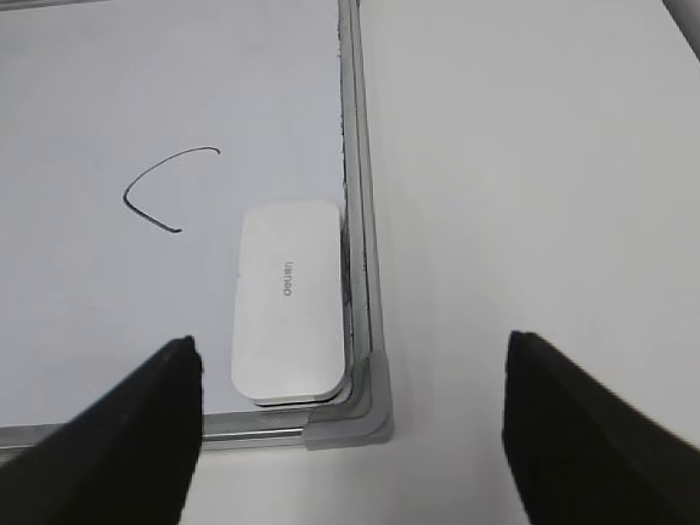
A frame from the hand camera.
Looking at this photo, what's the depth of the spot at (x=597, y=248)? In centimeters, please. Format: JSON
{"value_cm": 37.8}
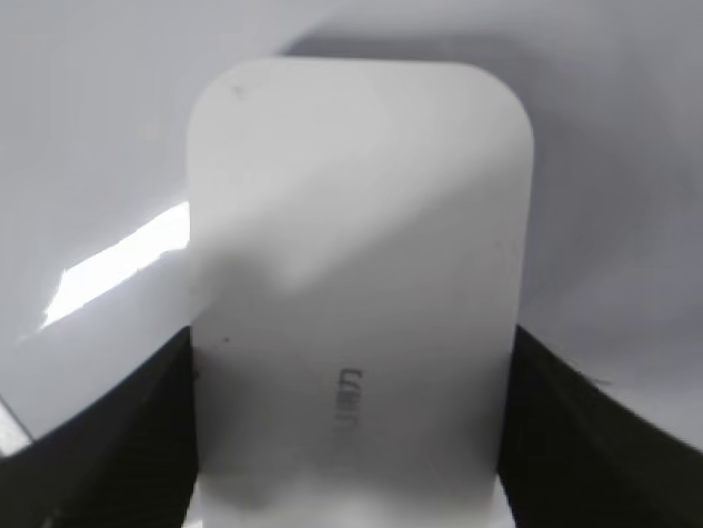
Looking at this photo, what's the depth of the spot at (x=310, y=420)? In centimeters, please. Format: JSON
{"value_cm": 10.9}
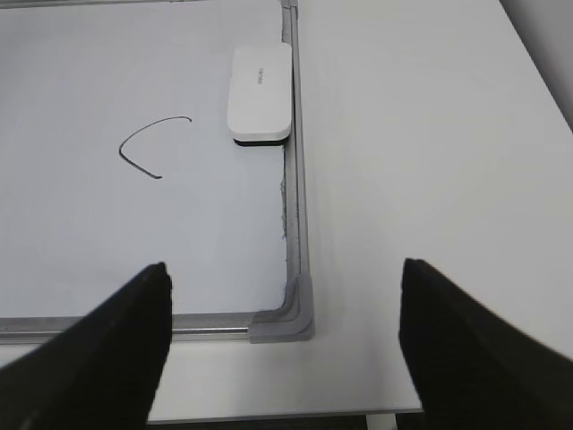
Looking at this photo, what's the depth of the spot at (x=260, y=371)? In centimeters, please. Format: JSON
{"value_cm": 30.9}
